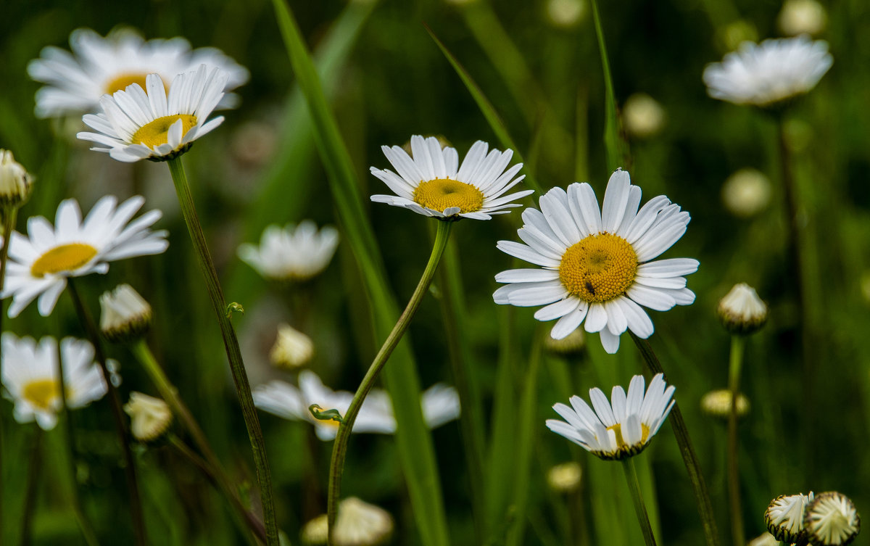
the flower bud at [123, 315] aperture needed: 11 mm.
the yellow pollen disc at [599, 267] width, estimated: 15 mm.
farthest of the flower bud at [123, 315] and the yellow pollen disc at [599, 267]: The flower bud.
